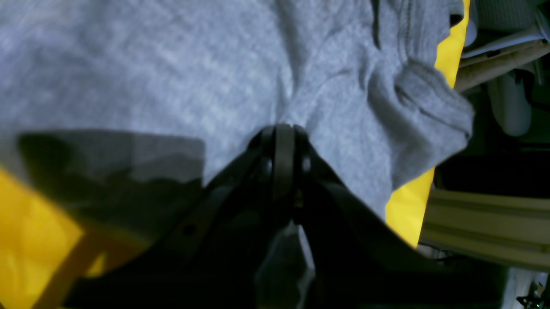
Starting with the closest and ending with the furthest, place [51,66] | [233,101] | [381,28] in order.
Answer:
[51,66]
[233,101]
[381,28]

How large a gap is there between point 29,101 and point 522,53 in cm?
148.0

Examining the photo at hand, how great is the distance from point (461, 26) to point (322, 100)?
242 mm

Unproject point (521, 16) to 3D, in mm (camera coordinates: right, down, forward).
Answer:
(962, -560, 902)

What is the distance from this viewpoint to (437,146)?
14.8 centimetres

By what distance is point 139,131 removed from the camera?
8.1 cm

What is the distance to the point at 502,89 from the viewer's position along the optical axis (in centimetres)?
133.7

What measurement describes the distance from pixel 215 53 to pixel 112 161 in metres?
0.05

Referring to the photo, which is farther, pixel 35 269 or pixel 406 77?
pixel 406 77

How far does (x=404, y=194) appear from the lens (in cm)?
18.1

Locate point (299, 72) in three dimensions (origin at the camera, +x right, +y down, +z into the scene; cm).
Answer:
(1.0, -4.1, 11.4)

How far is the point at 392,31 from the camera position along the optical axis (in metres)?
0.14

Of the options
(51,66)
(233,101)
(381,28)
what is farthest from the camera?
(381,28)

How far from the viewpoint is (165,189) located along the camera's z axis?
8.9 centimetres

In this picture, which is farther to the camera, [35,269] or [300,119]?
[300,119]

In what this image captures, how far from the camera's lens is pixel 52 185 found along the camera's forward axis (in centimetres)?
7.3

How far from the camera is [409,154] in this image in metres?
0.15

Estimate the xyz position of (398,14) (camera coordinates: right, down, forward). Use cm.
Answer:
(7.2, -8.6, 13.9)

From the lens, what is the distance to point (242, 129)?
0.10m

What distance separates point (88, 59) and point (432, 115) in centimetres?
17.2

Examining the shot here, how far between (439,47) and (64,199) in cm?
29.5

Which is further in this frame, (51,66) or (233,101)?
(233,101)

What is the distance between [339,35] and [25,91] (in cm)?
13.1
